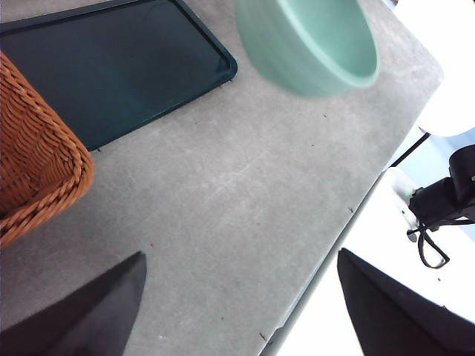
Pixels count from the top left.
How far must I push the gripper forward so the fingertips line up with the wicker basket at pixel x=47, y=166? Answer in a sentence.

Along the gripper's pointing direction, the wicker basket at pixel x=47, y=166 lies ahead of the fingertips by 159 millimetres.

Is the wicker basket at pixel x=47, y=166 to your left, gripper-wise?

Yes

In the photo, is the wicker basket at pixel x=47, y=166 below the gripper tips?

No.

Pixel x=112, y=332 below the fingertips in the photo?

Yes.

